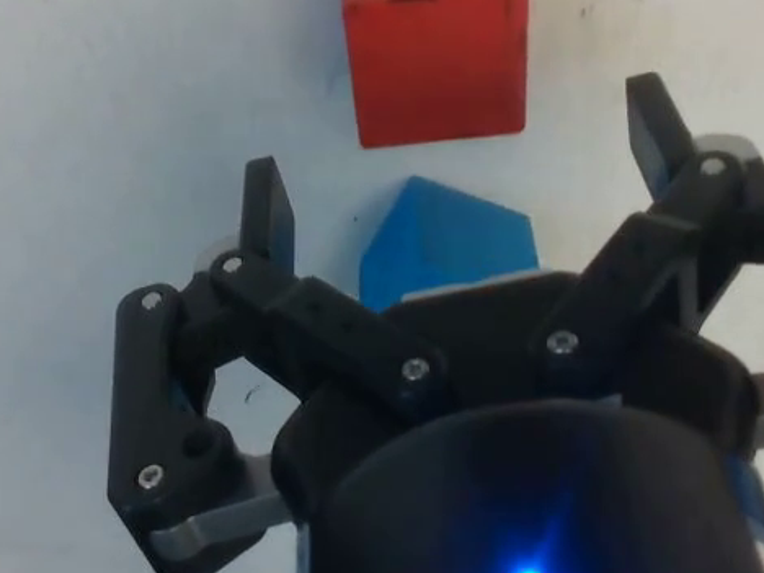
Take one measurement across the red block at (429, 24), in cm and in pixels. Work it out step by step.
Actual size ≈ 4.8 cm
Edges: (345, 33), (528, 14)
Apparent size = √((528 − 345)² + (33 − 14)²) = 184 px
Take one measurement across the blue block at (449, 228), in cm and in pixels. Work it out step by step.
Actual size ≈ 6.1 cm
Edges: (362, 252), (517, 211)
Apparent size = √((517 − 362)² + (252 − 211)²) = 160 px
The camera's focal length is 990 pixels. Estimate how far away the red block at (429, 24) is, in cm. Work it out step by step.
Distance = focal length × actual size ÷ apparent size = 990 × 4.8 ÷ 184 = 25.8 cm
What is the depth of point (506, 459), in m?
0.114
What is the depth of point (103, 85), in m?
0.340
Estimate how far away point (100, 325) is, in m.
0.427
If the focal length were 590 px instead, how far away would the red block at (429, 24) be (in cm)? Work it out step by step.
Distance = focal length × actual size ÷ apparent size = 590 × 4.8 ÷ 184 = 15.4 cm
